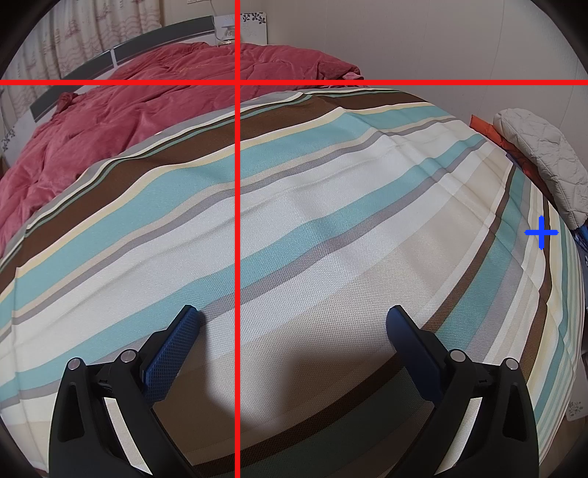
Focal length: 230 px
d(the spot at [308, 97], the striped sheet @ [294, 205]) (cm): 19
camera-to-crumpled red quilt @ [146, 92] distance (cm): 41
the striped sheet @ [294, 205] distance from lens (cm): 14
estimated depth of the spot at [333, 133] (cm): 19
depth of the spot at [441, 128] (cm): 24
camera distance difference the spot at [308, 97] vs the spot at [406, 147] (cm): 5
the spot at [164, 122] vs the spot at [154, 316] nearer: spot at [154, 316]
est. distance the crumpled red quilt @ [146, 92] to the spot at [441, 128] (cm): 68
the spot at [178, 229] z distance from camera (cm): 13
